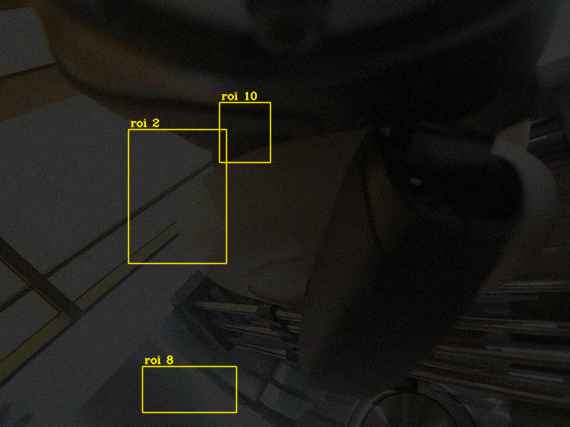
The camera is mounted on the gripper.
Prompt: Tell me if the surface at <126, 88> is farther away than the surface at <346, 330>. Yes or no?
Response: no

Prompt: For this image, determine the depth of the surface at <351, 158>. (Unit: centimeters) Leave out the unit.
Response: 6

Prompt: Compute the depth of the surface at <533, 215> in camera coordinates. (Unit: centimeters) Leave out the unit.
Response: 7

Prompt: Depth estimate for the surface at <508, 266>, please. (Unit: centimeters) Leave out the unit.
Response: 8

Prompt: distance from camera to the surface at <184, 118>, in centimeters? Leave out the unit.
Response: 7

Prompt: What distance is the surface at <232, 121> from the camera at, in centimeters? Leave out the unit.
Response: 7

